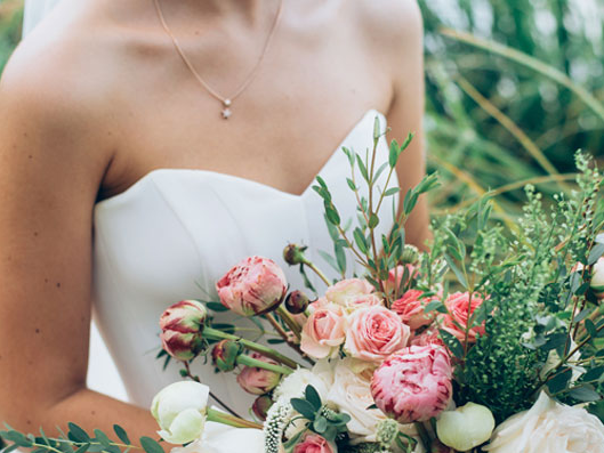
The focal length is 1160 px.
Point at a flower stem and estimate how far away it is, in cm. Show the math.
Pixel: (250, 346)
Opposite edges: (203, 329), (297, 364)
Size in pixels = sqrt((297 - 203)^2 + (364 - 329)^2) = 100 px
True size ≈ 7.8 cm
Depth = focal length * true size / size in pixels = 1160 * 7.8 / 100 = 90.5 cm
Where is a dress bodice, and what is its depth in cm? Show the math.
Pixel: (199, 251)
Opposite edges: (98, 324), (384, 121)
Size in pixels = sqrt((384 - 98)^2 + (324 - 121)^2) = 351 px
True size ≈ 32.5 cm
Depth = focal length * true size / size in pixels = 1160 * 32.5 / 351 = 107.4 cm
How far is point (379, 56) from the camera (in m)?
1.236
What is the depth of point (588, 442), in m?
0.820
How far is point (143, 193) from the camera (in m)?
1.055
